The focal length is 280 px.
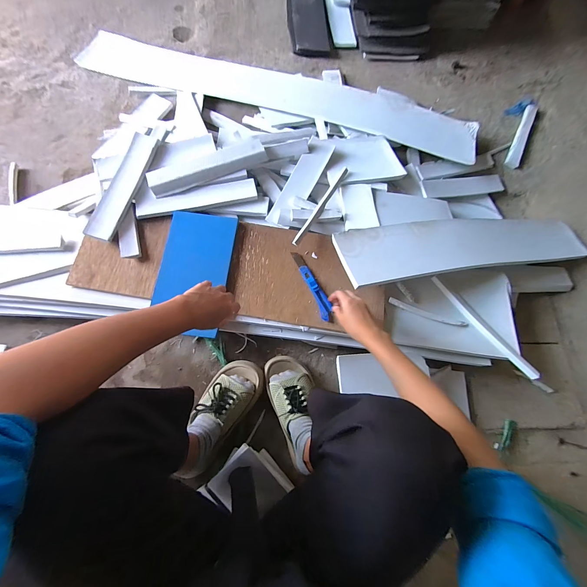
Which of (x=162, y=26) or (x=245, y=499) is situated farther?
(x=162, y=26)

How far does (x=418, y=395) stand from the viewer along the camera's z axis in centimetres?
36.5

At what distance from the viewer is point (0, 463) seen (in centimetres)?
16.5

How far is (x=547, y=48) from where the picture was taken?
1101 millimetres

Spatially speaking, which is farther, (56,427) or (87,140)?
(87,140)

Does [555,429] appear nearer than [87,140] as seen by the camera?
Yes

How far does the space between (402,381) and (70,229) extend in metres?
0.771

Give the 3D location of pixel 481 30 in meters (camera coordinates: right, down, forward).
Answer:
(0.722, -1.010, 1.071)

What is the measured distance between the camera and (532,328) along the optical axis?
758 mm

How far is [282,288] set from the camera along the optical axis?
0.633 metres

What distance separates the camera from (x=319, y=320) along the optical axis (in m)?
0.605

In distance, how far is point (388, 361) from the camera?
41.2 cm

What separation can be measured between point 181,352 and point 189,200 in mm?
366

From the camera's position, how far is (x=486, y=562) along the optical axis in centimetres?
20.7

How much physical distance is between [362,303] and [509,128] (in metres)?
0.910

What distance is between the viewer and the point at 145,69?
95.9 centimetres

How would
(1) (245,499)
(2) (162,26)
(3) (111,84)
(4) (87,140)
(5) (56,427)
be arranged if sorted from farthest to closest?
(2) (162,26) > (3) (111,84) > (4) (87,140) > (1) (245,499) > (5) (56,427)

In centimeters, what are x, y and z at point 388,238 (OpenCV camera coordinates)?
(21.7, -12.7, 64.0)

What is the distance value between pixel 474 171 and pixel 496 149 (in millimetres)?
180

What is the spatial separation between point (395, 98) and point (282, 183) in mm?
519

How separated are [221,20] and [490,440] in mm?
1609

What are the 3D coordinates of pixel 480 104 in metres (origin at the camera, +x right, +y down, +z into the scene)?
(0.646, -0.652, 0.963)

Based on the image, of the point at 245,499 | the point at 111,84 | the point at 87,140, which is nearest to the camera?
the point at 245,499
